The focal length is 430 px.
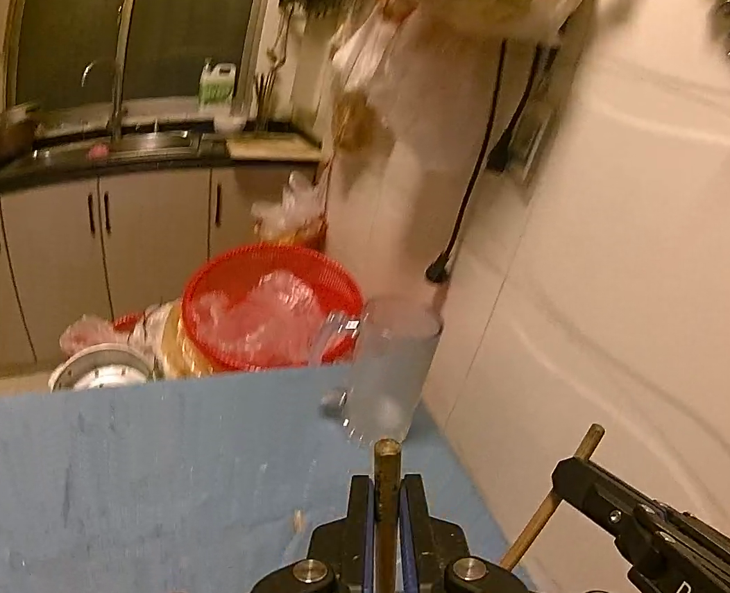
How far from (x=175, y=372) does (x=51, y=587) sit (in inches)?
19.60

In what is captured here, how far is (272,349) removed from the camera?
63.8 centimetres

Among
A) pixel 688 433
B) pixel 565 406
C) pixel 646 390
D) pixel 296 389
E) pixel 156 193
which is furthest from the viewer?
pixel 156 193

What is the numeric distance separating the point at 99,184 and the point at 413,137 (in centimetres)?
102.8

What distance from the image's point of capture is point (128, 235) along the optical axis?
47.49 inches

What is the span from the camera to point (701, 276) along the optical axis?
11.15 inches

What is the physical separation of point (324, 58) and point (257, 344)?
1049 millimetres

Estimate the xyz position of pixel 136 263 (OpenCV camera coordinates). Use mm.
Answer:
(-747, -138, 1262)

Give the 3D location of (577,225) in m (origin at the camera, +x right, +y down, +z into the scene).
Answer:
(0.228, -0.086, 0.421)

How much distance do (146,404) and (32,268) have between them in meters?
1.126

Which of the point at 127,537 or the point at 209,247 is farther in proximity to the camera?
the point at 209,247

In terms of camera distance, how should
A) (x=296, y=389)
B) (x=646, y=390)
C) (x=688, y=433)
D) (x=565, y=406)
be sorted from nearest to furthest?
1. (x=688, y=433)
2. (x=646, y=390)
3. (x=565, y=406)
4. (x=296, y=389)

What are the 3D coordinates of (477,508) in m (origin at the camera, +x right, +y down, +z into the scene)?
(0.117, 0.215, 0.388)

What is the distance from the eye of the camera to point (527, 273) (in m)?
0.497

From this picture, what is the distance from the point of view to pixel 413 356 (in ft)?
1.284

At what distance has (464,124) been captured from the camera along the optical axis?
1.755 ft

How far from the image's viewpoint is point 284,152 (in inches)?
48.46

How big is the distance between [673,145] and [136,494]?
0.592 m

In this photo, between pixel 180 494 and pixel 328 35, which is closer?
pixel 180 494

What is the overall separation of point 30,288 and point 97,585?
52.04 inches

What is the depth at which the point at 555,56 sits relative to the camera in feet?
1.380

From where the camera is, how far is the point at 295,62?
1511 mm

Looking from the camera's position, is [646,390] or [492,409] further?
[492,409]
